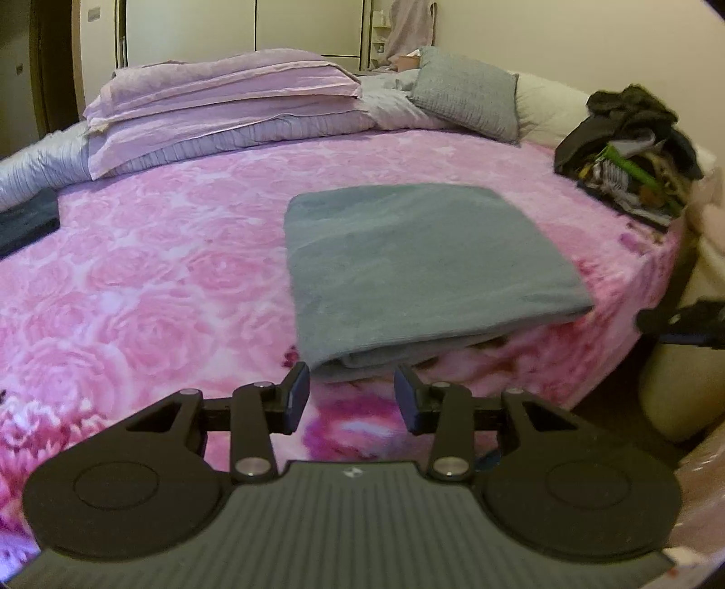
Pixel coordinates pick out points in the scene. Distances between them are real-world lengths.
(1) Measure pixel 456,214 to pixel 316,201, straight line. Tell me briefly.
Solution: I'd say 168 mm.
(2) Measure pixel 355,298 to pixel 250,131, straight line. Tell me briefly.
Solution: I'd say 689 mm.
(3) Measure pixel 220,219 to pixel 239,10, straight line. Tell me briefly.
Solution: I'd say 2061 mm.
